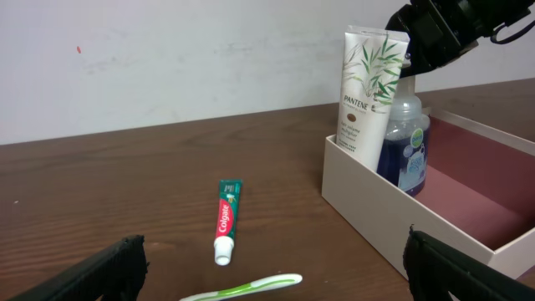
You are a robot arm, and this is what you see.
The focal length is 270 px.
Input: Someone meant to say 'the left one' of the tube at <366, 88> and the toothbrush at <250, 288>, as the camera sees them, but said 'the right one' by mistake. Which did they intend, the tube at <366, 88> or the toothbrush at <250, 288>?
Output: The toothbrush.
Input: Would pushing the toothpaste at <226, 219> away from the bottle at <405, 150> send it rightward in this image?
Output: No.
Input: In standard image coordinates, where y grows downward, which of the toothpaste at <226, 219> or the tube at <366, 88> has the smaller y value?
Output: The tube.
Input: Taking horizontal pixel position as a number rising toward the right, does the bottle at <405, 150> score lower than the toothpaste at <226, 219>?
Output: No.
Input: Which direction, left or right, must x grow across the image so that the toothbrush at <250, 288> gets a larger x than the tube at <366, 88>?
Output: Left.
